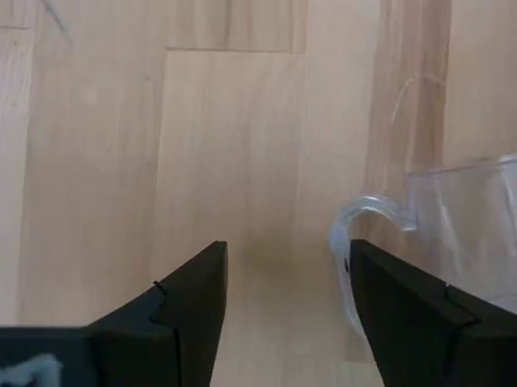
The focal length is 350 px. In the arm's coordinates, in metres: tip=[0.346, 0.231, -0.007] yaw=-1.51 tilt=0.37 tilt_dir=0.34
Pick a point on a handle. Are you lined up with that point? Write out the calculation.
Handle: at (379, 204)
Going straight down, the gripper lands at: (288, 251)
Offset right in the image ≈ 0.030 m
Offset up in the image ≈ 0.015 m
Image right, in the arm's axes = (cos(yaw), sin(yaw)) = (cos(-1.51), sin(-1.51)) = (0.061, -0.998)
Image up, in the arm's axes = (-sin(yaw), cos(yaw)) = (0.998, 0.061)
Move = offset right × image right + offset up × image up = 0.030 × (0.061, -0.998) + 0.015 × (0.998, 0.061) = (0.017, -0.029) m
Target = tip + move = (0.346, 0.231) + (0.017, -0.029) = (0.363, 0.202) m
Length of the move = √(0.017² + (-0.029)²) = 0.034 m
Lined up (within 0.02 m)? 0.034 ≥ 0.02, so no
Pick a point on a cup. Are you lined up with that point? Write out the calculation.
Cup: at (497, 213)
Going straight down, the gripper lands at: (288, 251)
Offset right in the image ≈ 0.066 m
Offset up in the image ≈ 0.012 m
Image right, in the arm's axes = (cos(yaw), sin(yaw)) = (cos(-1.51), sin(-1.51)) = (0.061, -0.998)
Image up, in the arm's axes = (-sin(yaw), cos(yaw)) = (0.998, 0.061)
Move = offset right × image right + offset up × image up = 0.066 × (0.061, -0.998) + 0.012 × (0.998, 0.061) = (0.016, -0.065) m
Target = tip + move = (0.346, 0.231) + (0.016, -0.065) = (0.362, 0.166) m
Length of the move = √(0.016² + (-0.065)²) = 0.067 m
Lined up (within 0.02 m)? 0.067 ≥ 0.02, so no
